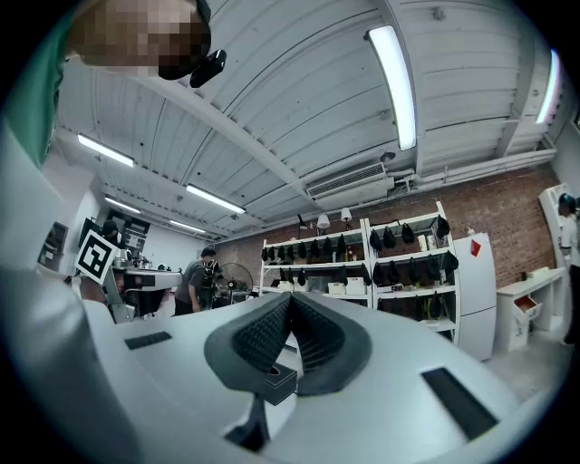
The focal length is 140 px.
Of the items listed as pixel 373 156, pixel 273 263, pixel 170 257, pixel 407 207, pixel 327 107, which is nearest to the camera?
pixel 327 107

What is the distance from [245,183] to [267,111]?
5.198ft

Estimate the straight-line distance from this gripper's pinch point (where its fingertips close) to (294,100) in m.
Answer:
1.814

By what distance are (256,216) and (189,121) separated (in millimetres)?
3080

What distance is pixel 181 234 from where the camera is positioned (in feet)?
17.215

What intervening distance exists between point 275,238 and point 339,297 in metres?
2.642

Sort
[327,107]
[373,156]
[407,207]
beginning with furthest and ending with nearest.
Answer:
[407,207] → [373,156] → [327,107]

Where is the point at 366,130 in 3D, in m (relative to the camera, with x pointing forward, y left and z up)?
(1.437, -0.967, 1.270)

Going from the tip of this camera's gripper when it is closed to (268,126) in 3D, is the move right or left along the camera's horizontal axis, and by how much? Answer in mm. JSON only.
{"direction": "left", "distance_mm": 297}

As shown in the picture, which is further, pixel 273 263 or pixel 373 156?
pixel 273 263

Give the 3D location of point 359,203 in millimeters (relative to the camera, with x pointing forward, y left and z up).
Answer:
(2508, -1309, 468)

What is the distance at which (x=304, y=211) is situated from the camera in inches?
147.38

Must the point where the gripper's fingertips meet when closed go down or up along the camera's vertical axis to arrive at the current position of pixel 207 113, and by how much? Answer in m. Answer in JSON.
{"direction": "up", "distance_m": 1.321}

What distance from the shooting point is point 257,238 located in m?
4.498

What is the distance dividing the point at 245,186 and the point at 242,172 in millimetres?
430

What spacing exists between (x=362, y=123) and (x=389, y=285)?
82.60 inches

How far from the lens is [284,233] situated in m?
3.804

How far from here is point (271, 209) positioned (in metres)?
3.733

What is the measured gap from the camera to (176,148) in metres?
1.666

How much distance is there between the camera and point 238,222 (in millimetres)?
4713

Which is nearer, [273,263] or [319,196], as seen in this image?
[319,196]

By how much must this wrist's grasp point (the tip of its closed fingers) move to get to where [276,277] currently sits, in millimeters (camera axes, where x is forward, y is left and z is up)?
(3226, 386, -1224)

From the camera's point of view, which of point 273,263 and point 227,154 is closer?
point 227,154

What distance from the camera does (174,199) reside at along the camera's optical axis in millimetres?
3210

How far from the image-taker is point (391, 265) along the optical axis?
1.382 metres

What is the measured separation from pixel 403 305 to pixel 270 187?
293.7 cm

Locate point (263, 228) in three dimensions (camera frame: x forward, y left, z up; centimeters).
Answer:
(437.1, 94.3, -4.8)
